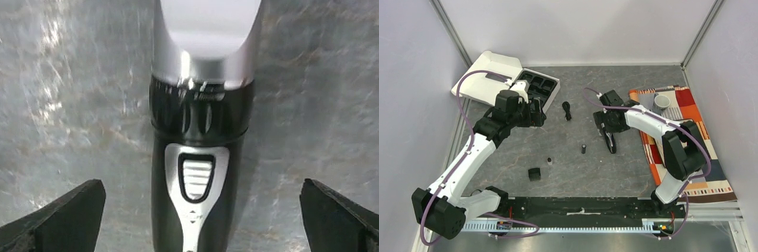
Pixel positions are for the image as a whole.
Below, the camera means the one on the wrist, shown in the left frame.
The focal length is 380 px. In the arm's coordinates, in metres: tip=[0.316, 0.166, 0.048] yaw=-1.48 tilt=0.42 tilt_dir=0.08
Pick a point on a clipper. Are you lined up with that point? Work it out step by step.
Clipper: pixel (201, 69)
Going straight down, the gripper lands at: (202, 188)
Gap right in the image ≈ 0.000 m
Gap up in the image ≈ 0.048 m
Image right, in the arm's axes = (cos(yaw), sin(yaw)) = (cos(-1.48), sin(-1.48)) = (0.091, -0.996)
Image up, in the arm's axes = (-sin(yaw), cos(yaw)) = (0.996, 0.091)
Move = gap right × image right + gap up × image up = 0.000 × (0.091, -0.996) + 0.048 × (0.996, 0.091) = (0.048, 0.004) m
Target = tip + move = (0.316, 0.166) + (0.048, 0.004) = (0.364, 0.170) m
Distance to move = √(0.048² + 0.004²) = 0.048 m
Lined up (within 0.02 m)? 0.048 ≥ 0.02, so no
